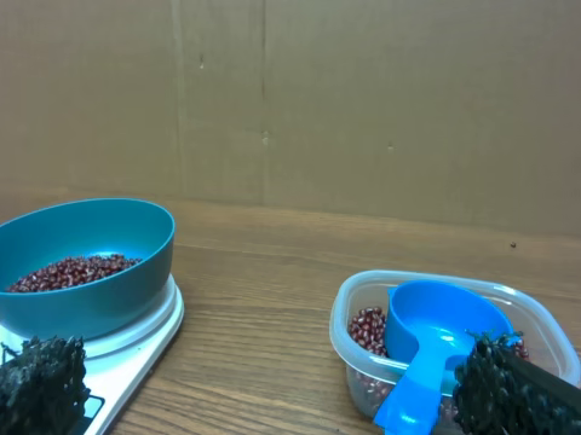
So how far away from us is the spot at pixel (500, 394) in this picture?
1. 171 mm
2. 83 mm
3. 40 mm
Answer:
2
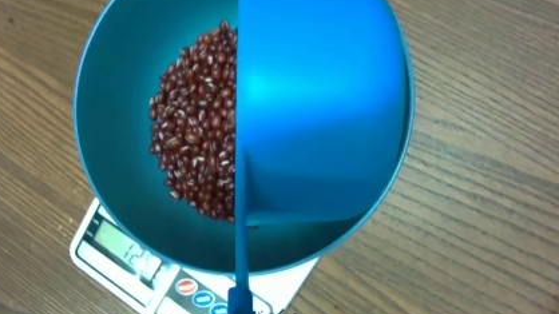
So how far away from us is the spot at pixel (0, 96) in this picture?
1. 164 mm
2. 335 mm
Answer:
2
